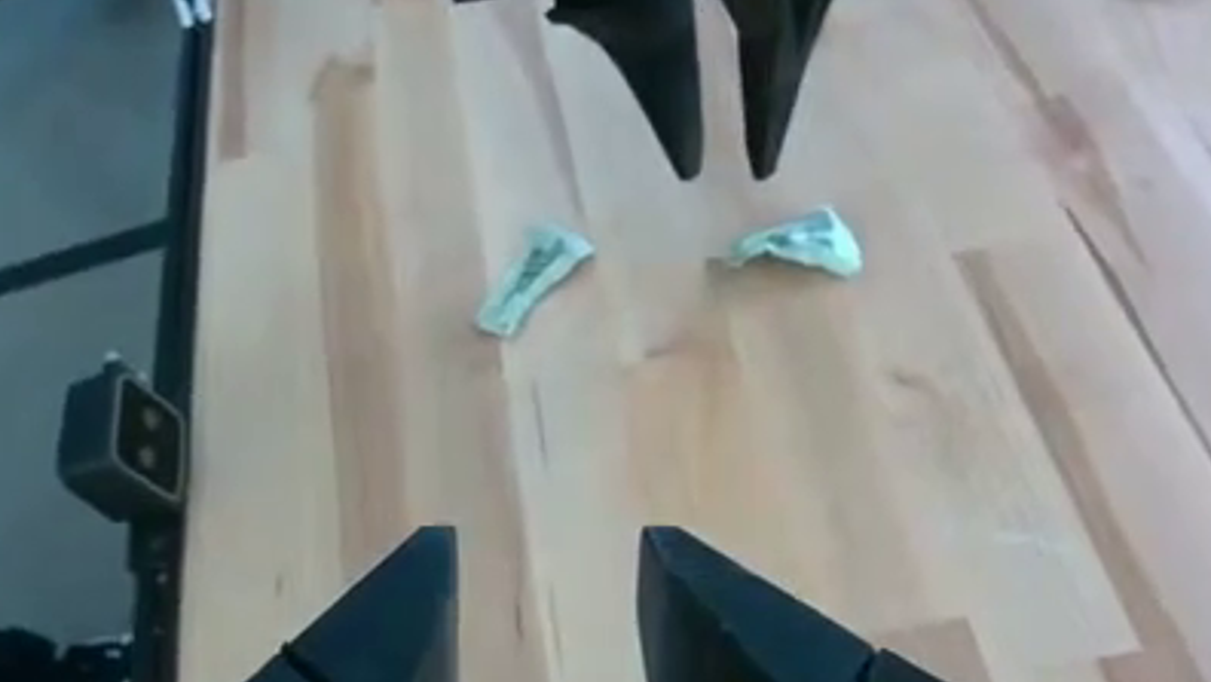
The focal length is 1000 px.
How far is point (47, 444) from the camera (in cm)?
160.9
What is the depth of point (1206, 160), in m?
0.36
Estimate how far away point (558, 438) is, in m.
0.38
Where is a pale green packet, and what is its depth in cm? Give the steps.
Location: (558, 249)
Edges: (479, 326), (570, 231)
Apparent span = √((570 − 479)² + (326 − 231)²) = 132 px
True span ≈ 5.7 cm
Distance = focal length × true span / apparent span = 1000 × 5.7 / 132 = 43.2 cm
